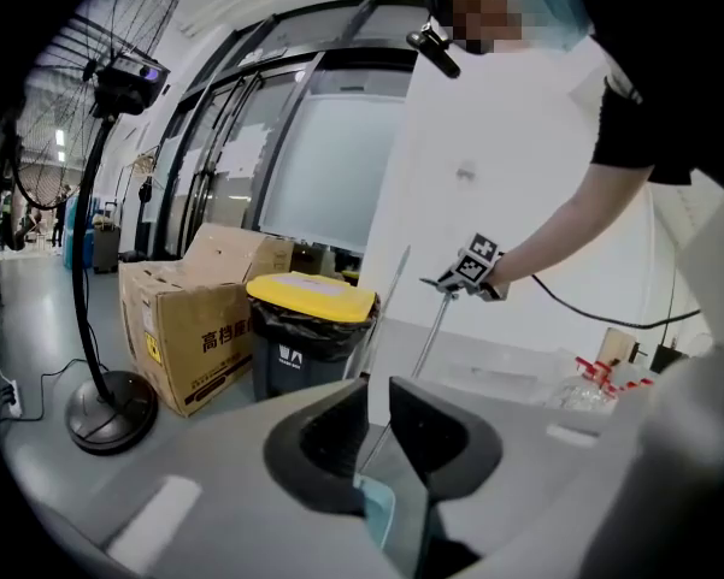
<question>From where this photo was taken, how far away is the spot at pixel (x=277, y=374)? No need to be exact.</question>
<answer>54cm</answer>
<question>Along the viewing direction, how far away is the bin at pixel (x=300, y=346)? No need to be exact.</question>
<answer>49cm</answer>
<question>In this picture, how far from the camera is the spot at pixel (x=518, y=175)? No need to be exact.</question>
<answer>63cm</answer>
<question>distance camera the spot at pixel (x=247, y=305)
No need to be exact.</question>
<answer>74cm</answer>
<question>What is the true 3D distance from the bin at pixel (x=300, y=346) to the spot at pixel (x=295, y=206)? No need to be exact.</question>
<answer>110cm</answer>
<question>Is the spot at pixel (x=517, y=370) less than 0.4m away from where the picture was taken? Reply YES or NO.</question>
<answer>NO</answer>
